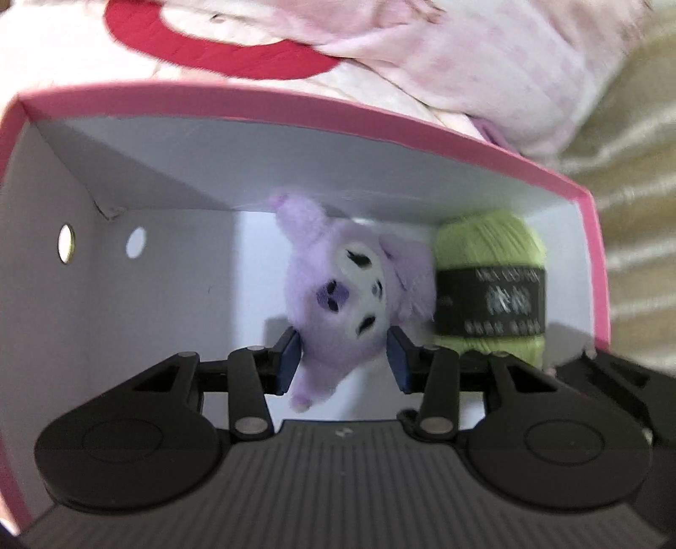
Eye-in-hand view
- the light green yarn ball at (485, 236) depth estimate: 163 millimetres
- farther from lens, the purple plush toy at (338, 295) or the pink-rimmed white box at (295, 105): the purple plush toy
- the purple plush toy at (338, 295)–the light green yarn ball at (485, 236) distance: 91 millimetres
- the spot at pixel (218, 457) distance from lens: 49 millimetres
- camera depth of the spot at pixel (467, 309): 160 millimetres
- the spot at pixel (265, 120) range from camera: 82 millimetres
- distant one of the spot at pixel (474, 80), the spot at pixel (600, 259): the spot at pixel (474, 80)
